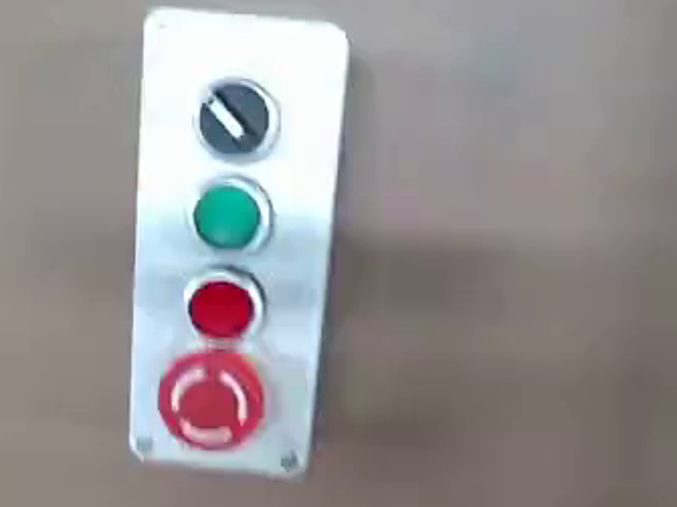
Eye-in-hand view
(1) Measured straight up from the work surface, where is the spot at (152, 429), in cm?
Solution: 7.0 centimetres.
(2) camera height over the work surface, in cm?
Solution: 34.8 centimetres.
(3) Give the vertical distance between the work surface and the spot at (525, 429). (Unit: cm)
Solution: 0.0 centimetres.
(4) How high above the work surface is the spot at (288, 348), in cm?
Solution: 6.9 centimetres.
